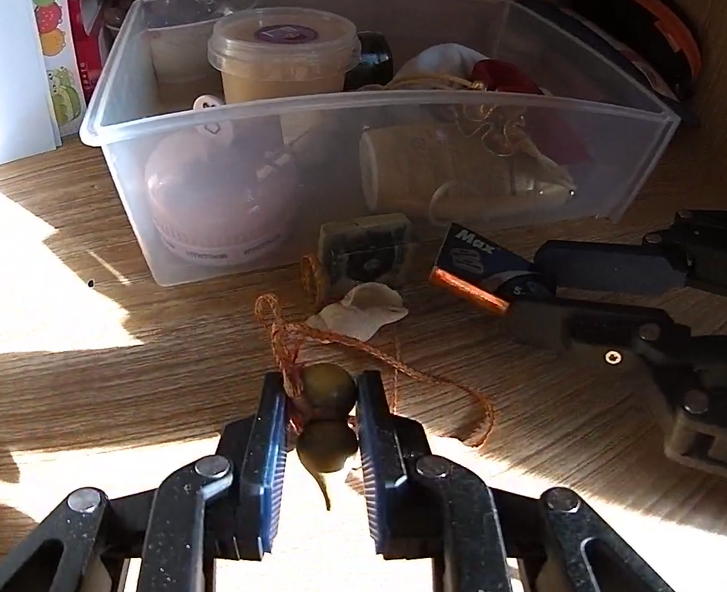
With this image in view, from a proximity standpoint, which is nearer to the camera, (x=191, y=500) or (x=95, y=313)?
(x=191, y=500)

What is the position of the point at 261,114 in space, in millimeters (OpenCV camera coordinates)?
(-31, -57, 121)

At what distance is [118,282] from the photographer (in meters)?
0.17

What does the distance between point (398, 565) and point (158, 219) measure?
6.17 inches

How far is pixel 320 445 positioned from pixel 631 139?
216mm

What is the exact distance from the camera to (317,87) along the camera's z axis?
0.17 meters

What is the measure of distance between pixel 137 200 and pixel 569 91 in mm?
260

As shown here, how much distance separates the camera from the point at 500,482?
15.2 centimetres

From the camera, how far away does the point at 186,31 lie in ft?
0.67

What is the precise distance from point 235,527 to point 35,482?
11.6 cm

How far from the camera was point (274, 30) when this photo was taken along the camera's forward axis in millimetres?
168

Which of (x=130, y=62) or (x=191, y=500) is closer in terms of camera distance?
(x=191, y=500)

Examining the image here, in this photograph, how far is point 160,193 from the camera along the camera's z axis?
0.14 metres

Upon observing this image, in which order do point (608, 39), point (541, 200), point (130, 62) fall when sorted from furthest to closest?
1. point (608, 39)
2. point (541, 200)
3. point (130, 62)

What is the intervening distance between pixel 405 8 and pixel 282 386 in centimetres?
25.8

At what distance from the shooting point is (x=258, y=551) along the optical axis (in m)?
0.07

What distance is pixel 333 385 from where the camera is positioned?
12.1 cm

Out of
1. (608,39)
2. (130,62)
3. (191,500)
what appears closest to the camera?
(191,500)

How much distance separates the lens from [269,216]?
0.16m

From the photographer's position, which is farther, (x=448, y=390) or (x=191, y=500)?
(x=448, y=390)

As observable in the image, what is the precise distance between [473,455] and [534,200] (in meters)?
0.13

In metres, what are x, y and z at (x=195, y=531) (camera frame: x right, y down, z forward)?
(-0.028, 0.041, 0.061)

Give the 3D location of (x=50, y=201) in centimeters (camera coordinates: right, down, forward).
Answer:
(-17.5, -5.3, 18.7)
